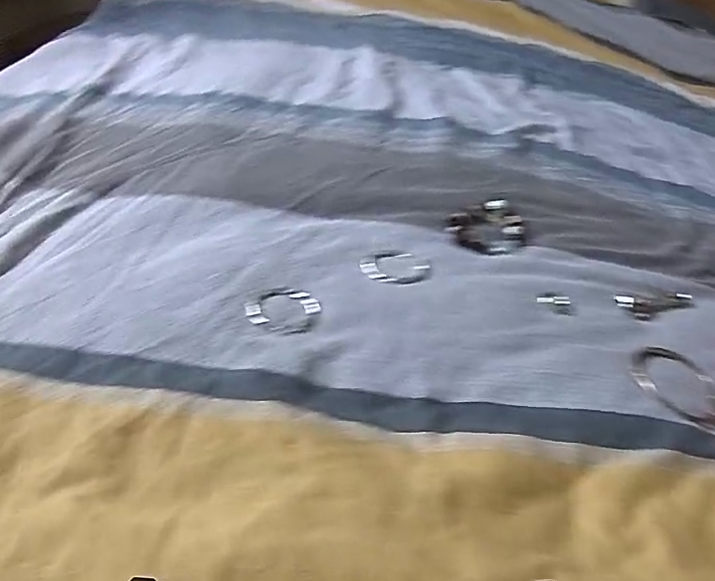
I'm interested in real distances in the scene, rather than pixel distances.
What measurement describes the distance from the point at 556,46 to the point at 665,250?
36.45 inches

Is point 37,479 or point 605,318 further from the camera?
point 605,318

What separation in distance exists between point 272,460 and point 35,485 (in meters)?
0.116

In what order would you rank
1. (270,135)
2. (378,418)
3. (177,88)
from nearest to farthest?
(378,418) → (270,135) → (177,88)

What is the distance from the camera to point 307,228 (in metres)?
0.450

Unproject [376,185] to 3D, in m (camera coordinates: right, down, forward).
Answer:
(0.016, -0.091, 0.523)

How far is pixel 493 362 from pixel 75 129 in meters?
0.485

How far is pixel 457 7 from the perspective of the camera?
132.4 centimetres

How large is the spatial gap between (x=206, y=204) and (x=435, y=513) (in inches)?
12.06

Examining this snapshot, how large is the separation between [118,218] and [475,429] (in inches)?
11.96

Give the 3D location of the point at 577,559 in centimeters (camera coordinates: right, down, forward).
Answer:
(10.0, 11.6, 24.3)

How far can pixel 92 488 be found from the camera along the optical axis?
0.251 metres

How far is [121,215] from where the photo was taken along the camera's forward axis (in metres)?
0.444

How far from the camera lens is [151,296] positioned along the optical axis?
1.199 feet

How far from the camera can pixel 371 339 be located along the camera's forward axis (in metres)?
0.356

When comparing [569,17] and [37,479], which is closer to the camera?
[37,479]

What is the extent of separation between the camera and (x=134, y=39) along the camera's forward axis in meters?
0.939

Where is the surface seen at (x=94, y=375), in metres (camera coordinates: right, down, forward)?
(-0.141, 0.041, 0.307)

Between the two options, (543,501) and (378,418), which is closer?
(543,501)

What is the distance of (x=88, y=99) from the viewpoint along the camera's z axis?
0.656m

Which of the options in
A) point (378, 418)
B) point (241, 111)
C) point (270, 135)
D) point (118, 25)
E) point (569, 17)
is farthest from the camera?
point (569, 17)

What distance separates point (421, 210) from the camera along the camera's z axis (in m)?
0.495

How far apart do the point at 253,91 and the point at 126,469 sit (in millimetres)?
561
